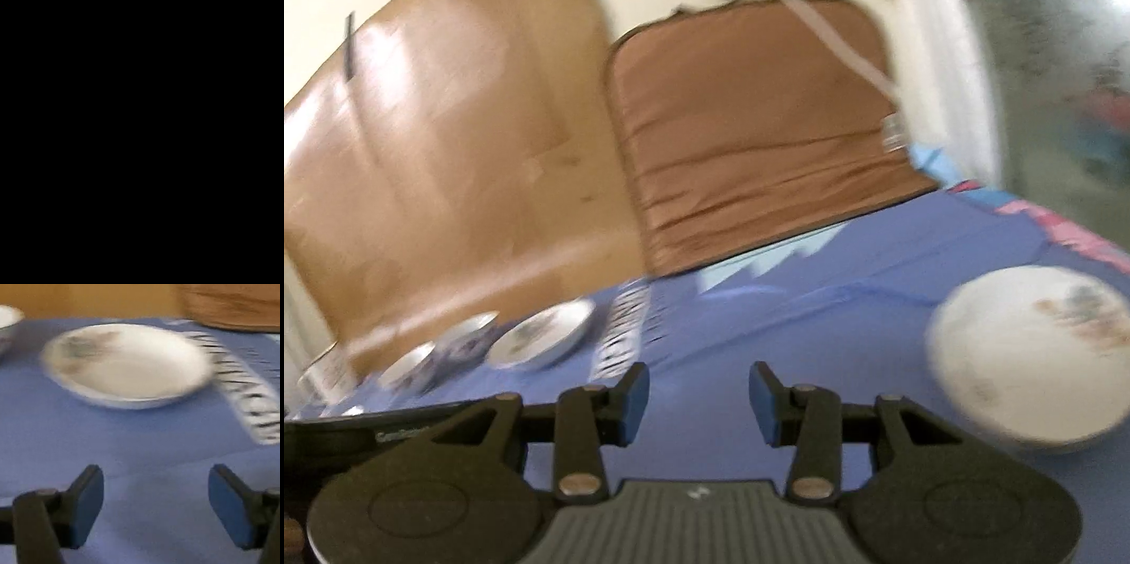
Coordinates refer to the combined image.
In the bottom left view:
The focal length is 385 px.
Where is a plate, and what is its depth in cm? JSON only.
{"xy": [132, 366], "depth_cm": 30.0}
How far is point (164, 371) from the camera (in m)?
0.291
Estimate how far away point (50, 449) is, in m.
0.209
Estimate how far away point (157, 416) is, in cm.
24.6
